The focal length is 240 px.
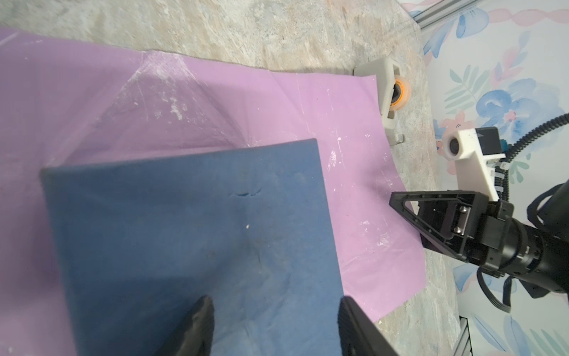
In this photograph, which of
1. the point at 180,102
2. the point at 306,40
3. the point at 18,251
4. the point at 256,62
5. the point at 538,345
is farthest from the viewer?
the point at 538,345

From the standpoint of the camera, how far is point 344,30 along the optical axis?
0.34m

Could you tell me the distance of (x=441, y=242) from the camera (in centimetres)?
25.6

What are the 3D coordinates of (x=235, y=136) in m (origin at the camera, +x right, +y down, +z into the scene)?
(-0.042, -0.033, 0.201)

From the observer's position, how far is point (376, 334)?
74 millimetres

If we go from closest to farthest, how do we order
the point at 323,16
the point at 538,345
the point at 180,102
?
the point at 180,102 < the point at 323,16 < the point at 538,345

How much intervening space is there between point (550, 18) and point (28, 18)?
0.80 m

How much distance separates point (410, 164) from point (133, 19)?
1.557 ft

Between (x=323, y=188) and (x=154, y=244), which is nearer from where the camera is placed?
(x=154, y=244)

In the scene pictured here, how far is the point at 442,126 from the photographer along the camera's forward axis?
2.088 ft

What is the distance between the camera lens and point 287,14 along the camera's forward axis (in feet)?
0.86

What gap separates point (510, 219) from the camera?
24.2cm

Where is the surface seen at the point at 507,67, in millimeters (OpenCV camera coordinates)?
(498, -233, 542)

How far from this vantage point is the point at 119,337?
7.5 centimetres

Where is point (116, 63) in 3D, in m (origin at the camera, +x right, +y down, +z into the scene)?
(-0.106, -0.067, 0.145)

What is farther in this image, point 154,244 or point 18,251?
point 18,251

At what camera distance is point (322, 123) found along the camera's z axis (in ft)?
0.89

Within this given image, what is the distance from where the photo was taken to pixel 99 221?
73 mm

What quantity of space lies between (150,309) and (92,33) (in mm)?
153

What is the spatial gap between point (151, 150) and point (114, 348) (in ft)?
0.36

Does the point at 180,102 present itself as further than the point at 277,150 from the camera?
Yes

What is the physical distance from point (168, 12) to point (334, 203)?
221 millimetres

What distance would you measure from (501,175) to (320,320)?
0.27 meters
